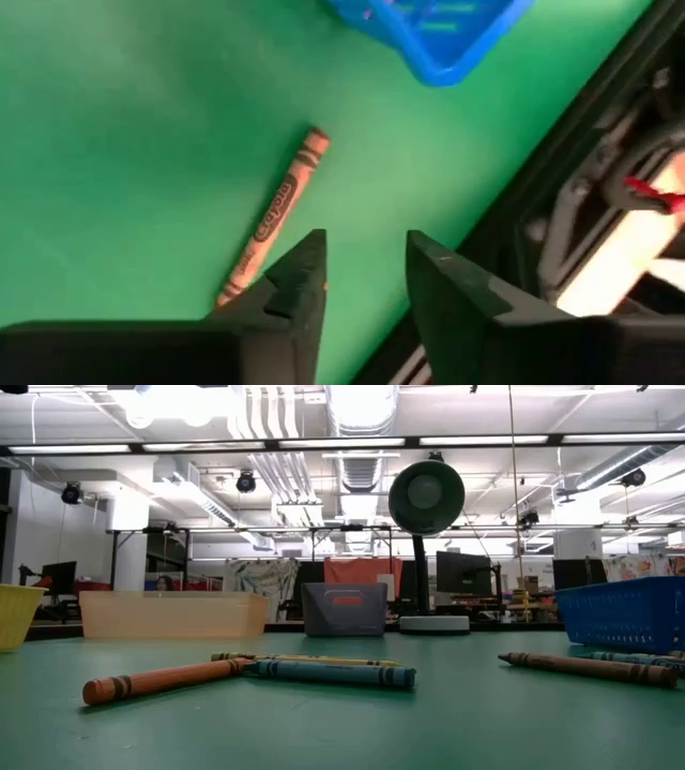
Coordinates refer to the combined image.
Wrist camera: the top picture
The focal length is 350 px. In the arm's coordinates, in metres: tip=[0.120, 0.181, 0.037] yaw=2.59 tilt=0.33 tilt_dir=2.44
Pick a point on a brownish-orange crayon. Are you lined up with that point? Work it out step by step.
Brownish-orange crayon: at (272, 214)
Going straight down, the gripper lands at: (331, 193)
Error right in the image ≈ -0.026 m
Error up in the image ≈ -0.002 m
Image right, in the arm's axes = (cos(yaw), sin(yaw)) = (cos(2.59), sin(2.59)) = (-0.852, 0.524)
Image up, in the arm's axes = (-sin(yaw), cos(yaw)) = (-0.524, -0.852)
Move = error right × image right + error up × image up = -0.026 × (-0.852, 0.524) + (-0.002) × (-0.524, -0.852) = (0.023, -0.012) m
Target = tip + move = (0.120, 0.181) + (0.023, -0.012) = (0.143, 0.169) m
Distance to move = √(0.023² + (-0.012)²) = 0.026 m
Lined up (within 0.02 m)? 0.026 ≥ 0.02, so no
